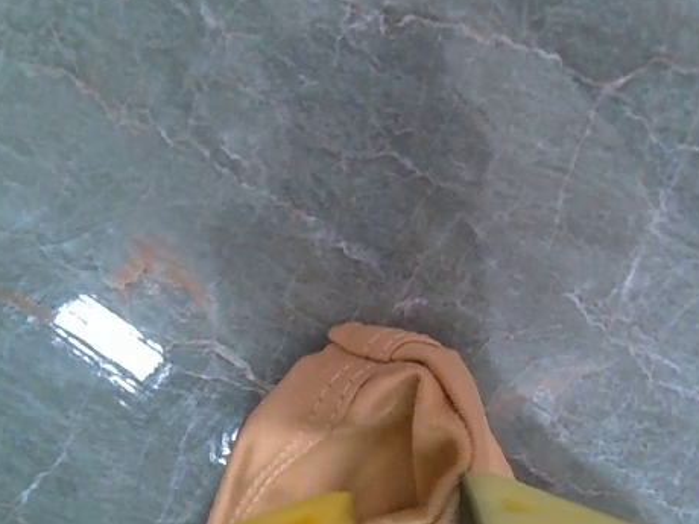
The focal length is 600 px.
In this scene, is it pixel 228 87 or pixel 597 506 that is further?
pixel 597 506

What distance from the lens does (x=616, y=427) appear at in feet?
0.393

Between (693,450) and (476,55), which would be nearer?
(476,55)

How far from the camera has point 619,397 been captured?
0.387 feet

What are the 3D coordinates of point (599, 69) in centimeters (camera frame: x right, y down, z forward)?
(4.3, -3.3, 10.1)

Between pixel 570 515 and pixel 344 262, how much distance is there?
0.192 feet

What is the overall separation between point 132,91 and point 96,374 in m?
0.053

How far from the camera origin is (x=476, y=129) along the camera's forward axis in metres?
0.104

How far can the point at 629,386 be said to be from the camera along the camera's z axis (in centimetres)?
11.7

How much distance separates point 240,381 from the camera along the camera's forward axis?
0.385 ft

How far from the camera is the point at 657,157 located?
104mm

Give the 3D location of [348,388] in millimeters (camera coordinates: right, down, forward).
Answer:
(0, 22, 106)

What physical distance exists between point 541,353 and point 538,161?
38 mm

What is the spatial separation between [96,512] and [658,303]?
0.122m

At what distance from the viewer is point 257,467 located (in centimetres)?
10.8

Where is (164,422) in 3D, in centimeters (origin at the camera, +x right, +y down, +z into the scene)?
(-3.6, 3.2, 12.0)

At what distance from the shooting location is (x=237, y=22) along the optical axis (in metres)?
0.100

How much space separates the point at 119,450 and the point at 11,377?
24 mm

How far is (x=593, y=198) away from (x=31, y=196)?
3.92 inches

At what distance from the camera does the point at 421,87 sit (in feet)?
0.334
